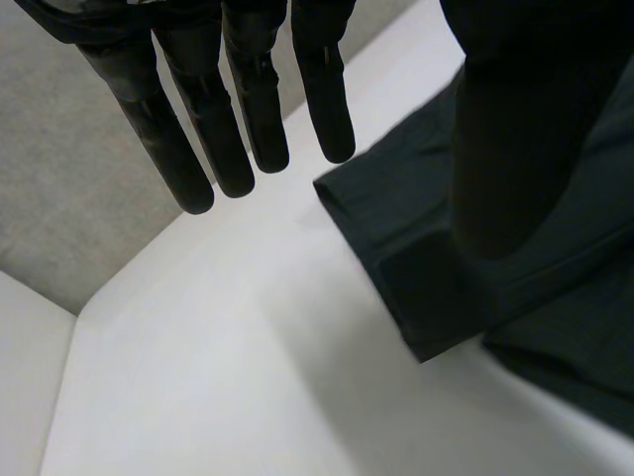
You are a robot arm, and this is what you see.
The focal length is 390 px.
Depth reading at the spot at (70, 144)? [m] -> Depth: 0.545 m.
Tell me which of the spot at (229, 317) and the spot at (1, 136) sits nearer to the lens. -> Going with the spot at (229, 317).
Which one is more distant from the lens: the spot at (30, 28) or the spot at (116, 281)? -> The spot at (116, 281) is farther.
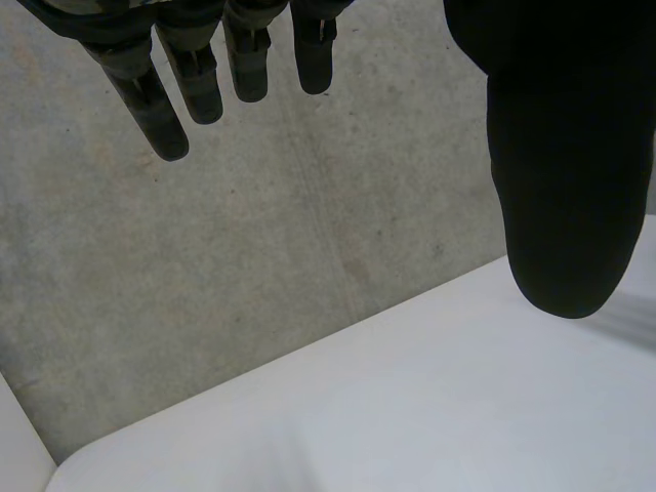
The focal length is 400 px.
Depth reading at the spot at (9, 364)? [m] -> Depth: 0.626 m.
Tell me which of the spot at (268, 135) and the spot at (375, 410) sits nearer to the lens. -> Going with the spot at (375, 410).
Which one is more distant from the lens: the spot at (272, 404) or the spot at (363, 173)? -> The spot at (363, 173) is farther.
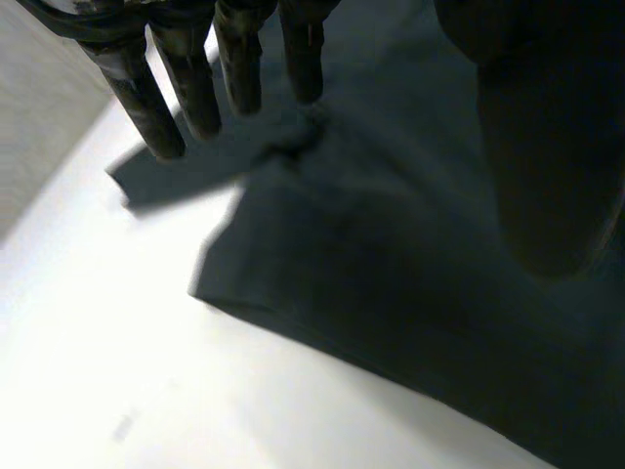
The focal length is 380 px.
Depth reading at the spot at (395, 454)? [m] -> Depth: 0.191 m.
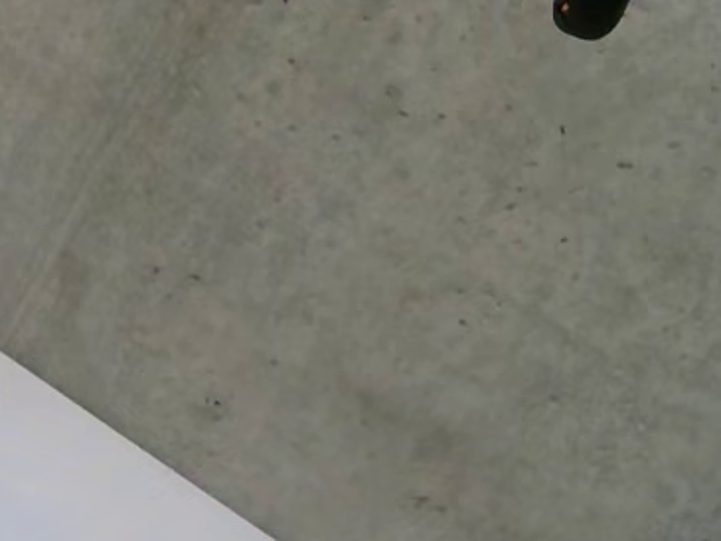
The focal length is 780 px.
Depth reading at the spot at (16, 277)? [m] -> Depth: 0.723 m.
